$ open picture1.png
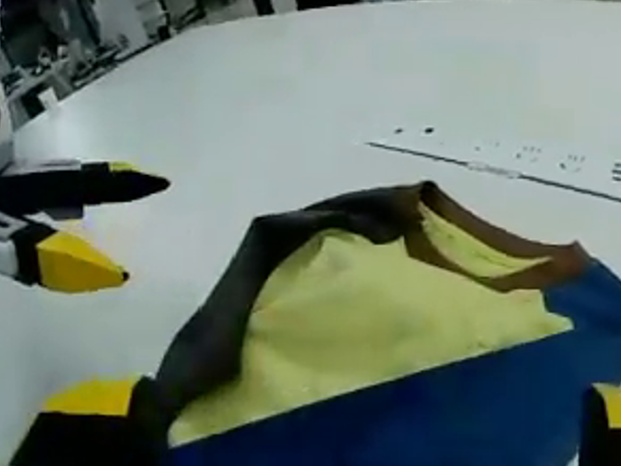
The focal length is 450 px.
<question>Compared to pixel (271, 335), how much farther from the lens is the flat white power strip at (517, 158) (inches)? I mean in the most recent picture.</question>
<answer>4.8 in</answer>
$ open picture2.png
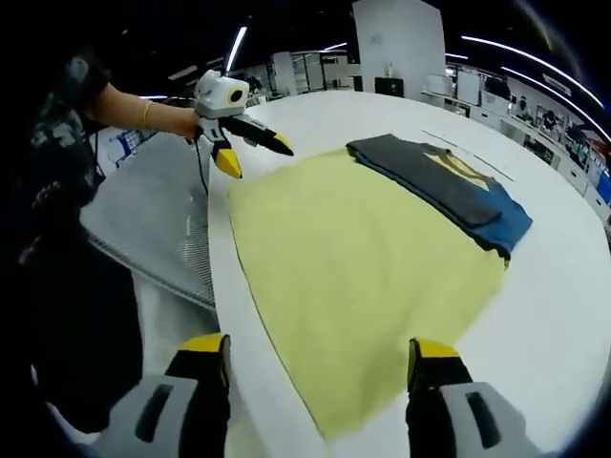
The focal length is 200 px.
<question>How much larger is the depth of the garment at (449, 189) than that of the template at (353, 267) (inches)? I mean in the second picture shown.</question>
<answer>2.4 in</answer>
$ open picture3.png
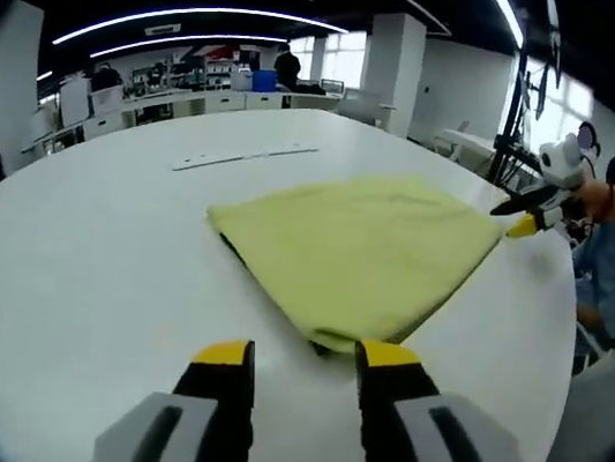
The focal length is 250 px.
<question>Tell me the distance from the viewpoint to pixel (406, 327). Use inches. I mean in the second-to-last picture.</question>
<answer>5.4 in</answer>
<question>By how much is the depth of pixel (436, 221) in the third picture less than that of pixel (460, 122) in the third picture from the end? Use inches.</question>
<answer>5.9 in</answer>
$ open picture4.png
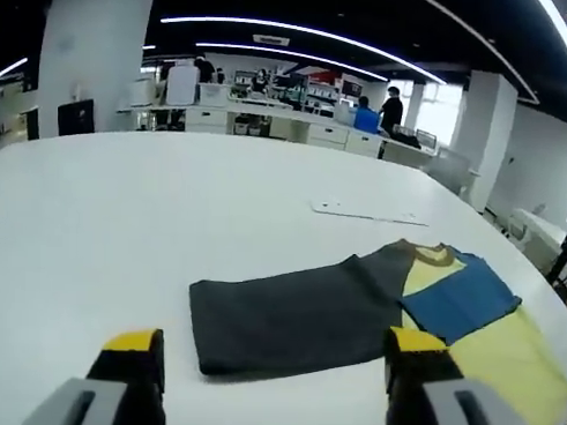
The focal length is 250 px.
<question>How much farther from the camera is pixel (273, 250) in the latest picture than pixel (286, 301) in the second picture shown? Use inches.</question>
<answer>5.9 in</answer>
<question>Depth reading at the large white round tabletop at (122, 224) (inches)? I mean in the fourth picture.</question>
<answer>12.0 in</answer>
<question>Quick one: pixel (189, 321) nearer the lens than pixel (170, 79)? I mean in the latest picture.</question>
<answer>yes</answer>
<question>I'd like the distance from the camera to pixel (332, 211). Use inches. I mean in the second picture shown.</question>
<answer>9.5 in</answer>
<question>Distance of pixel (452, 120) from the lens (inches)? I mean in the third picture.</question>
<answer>150.1 in</answer>
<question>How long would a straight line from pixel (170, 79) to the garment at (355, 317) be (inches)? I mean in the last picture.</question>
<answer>90.2 in</answer>
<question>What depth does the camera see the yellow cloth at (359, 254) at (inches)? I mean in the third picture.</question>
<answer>8.5 in</answer>
